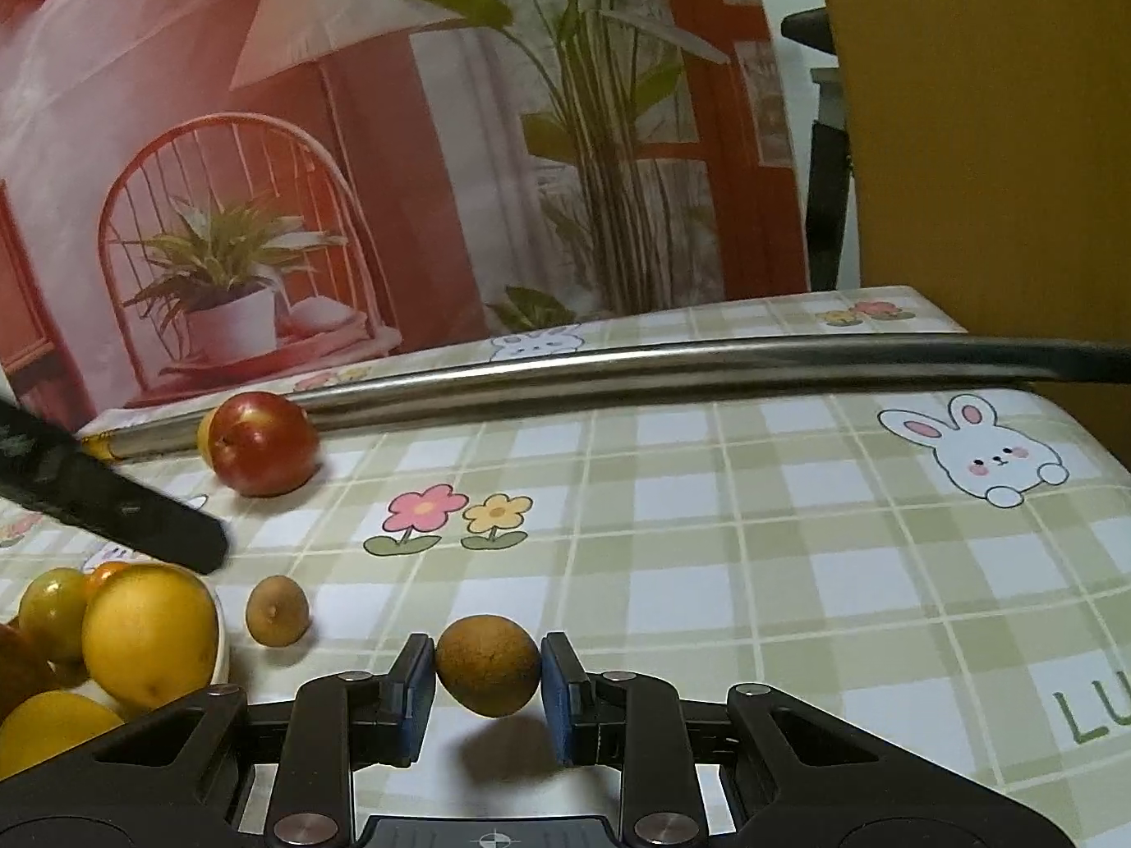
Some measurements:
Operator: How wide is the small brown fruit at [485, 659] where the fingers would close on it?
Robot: Roughly 2.6 centimetres.
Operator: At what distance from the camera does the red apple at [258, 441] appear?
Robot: Roughly 33.2 centimetres.
